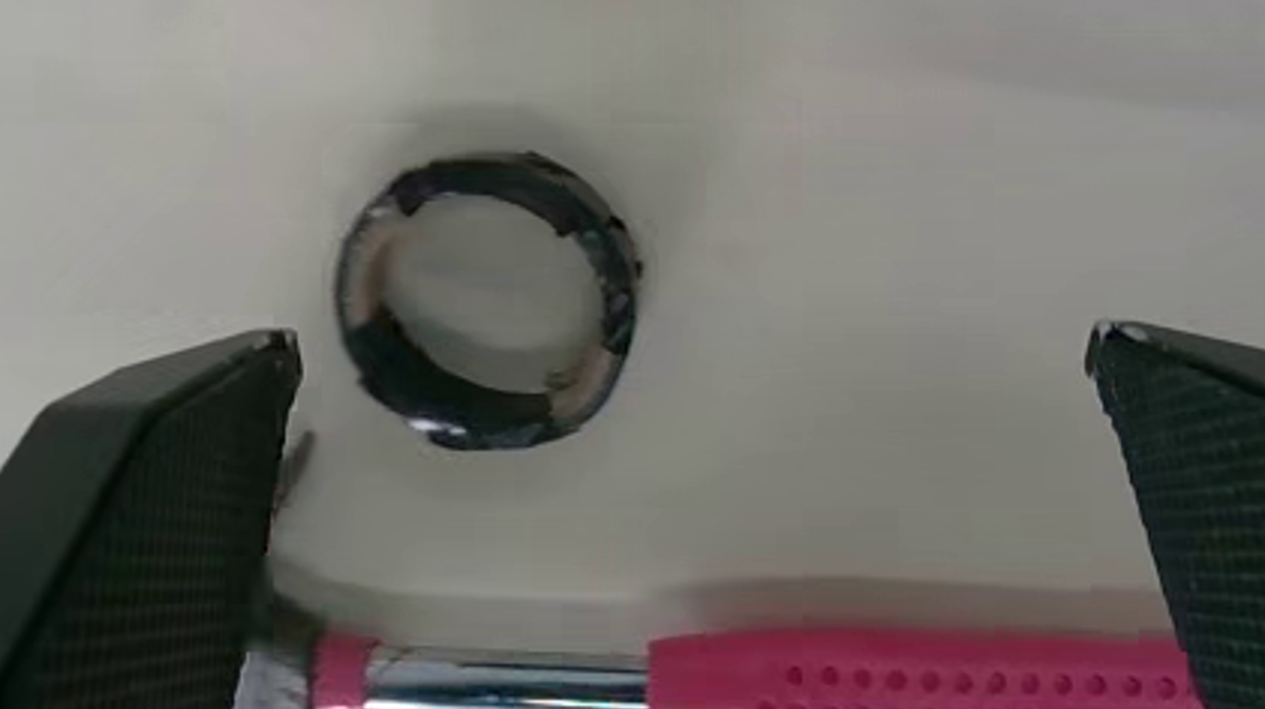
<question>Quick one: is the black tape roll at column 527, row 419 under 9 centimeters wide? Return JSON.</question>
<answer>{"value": true}</answer>
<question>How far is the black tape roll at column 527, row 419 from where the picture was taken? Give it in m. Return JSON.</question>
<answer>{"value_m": 0.18}</answer>
